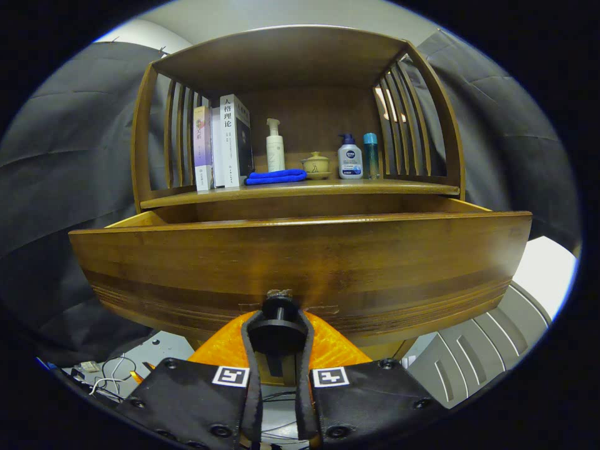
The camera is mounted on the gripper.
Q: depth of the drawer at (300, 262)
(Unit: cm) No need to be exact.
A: 14
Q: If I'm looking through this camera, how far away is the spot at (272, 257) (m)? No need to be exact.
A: 0.13
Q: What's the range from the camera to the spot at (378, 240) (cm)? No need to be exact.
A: 13
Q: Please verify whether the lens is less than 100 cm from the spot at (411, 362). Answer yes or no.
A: Yes.
